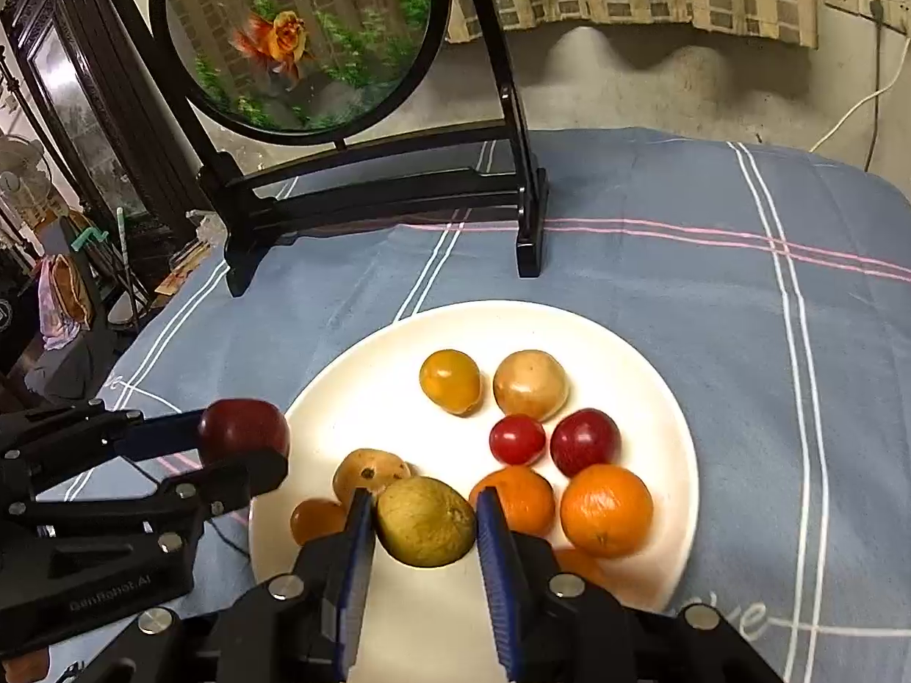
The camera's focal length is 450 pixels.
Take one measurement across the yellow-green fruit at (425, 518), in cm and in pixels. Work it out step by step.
True size ≈ 2.5 cm
Edges: (422, 476), (429, 567)
Size in the image = √((429 − 422)² + (567 − 476)²) = 91 px
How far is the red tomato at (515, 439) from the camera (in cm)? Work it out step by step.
True size ≈ 3.1 cm
Edges: (488, 439), (545, 439)
Size in the image = 545 − 488 = 57 px
Distance = focal length × true size ÷ size in the image = 450 × 3.1 ÷ 57 = 24.5 cm
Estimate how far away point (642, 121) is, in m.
0.790
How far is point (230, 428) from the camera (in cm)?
16.7
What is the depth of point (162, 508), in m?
0.117
